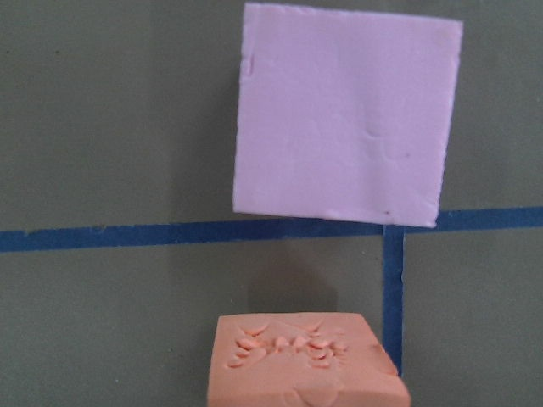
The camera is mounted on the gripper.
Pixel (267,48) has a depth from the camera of 11 cm.
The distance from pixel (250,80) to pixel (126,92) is 8 cm.
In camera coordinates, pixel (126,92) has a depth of 17 cm.
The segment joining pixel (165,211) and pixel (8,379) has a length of 11 cm.
